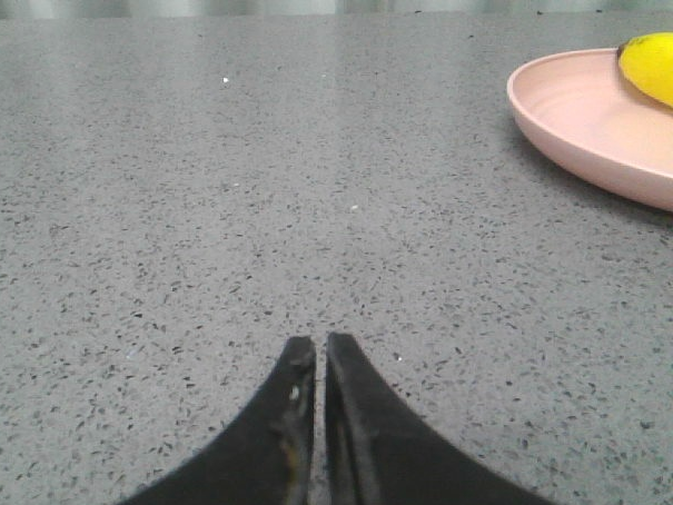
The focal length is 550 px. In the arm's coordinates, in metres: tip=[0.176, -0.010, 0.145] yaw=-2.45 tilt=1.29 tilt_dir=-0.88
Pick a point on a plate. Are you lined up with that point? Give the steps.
Plate: pixel (584, 124)
Where the gripper would land, going straight down: (309, 500)
Error right in the image ≈ 0.162 m
Error up in the image ≈ 0.233 m
Image right, in the arm's axes = (cos(yaw), sin(yaw)) = (cos(-2.45), sin(-2.45)) = (-0.770, -0.638)
Image up, in the arm's axes = (-sin(yaw), cos(yaw)) = (0.638, -0.770)
Move = error right × image right + error up × image up = 0.162 × (-0.770, -0.638) + 0.233 × (0.638, -0.770) = (0.024, -0.283) m
Target = tip + move = (0.176, -0.010) + (0.024, -0.283) = (0.200, -0.293) m
Distance to move = √(0.024² + (-0.283)²) = 0.284 m
Lined up (within 0.02 m)? 0.284 ≥ 0.02, so no
